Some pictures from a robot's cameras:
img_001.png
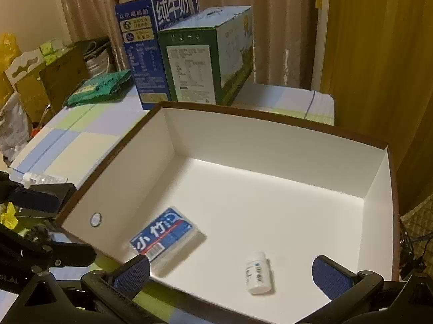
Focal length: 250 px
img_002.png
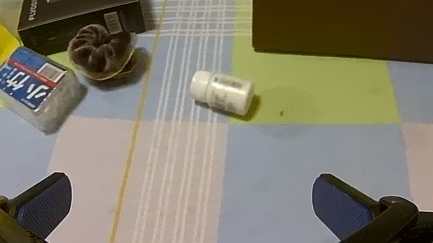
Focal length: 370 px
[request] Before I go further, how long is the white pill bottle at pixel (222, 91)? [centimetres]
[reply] 5.3 centimetres
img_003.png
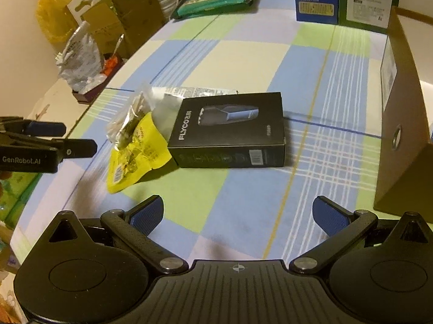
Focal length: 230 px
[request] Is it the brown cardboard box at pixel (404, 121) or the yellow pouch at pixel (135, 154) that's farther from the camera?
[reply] the yellow pouch
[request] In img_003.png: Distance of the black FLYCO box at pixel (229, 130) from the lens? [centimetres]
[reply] 24.1 centimetres
